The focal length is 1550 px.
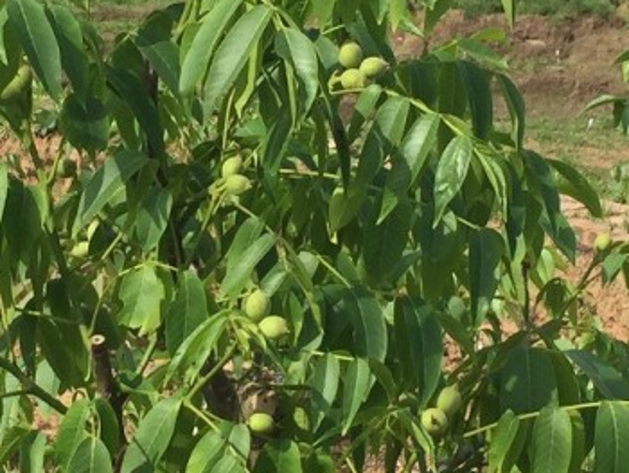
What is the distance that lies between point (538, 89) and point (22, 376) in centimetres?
1259

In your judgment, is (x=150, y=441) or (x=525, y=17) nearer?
(x=150, y=441)

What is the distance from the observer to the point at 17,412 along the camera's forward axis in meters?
2.28

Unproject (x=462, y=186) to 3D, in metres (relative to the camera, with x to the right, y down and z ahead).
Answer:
(0.17, -0.06, 1.77)

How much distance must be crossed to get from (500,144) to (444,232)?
0.25 metres

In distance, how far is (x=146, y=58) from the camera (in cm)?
167

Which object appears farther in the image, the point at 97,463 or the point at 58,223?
the point at 58,223

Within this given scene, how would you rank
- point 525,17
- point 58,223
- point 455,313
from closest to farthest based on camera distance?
point 58,223
point 455,313
point 525,17

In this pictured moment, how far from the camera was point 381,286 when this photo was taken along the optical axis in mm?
1779

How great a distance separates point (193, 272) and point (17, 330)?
0.23 m

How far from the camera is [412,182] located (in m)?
1.62

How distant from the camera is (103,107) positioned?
5.38 ft

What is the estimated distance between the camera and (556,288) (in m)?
2.15

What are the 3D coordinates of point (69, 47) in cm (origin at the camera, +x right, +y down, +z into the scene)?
(-24, -19, 154)

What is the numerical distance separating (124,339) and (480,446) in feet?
1.55

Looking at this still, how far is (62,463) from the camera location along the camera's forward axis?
1575mm

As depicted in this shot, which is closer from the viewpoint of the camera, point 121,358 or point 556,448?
point 556,448

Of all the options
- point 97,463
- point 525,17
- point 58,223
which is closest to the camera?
point 97,463

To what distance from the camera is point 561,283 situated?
2.19 metres

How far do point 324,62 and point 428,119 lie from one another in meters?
0.12

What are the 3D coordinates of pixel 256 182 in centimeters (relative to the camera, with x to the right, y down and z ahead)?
(-7, -6, 185)

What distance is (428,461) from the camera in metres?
2.01
